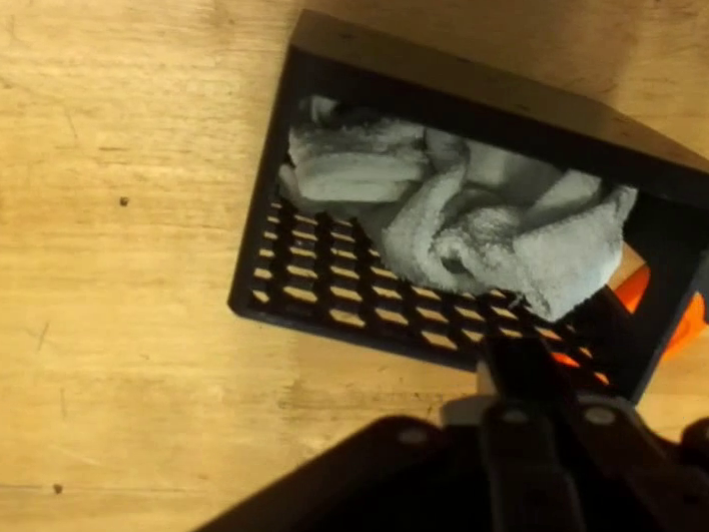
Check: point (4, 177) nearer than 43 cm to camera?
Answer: yep
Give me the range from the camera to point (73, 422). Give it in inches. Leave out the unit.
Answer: 15.2
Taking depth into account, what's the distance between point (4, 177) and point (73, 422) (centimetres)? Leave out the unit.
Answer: 13.1
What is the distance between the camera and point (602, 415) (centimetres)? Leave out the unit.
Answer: 12.6
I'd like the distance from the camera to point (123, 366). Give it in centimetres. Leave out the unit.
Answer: 37.4
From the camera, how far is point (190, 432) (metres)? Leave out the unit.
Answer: 0.391
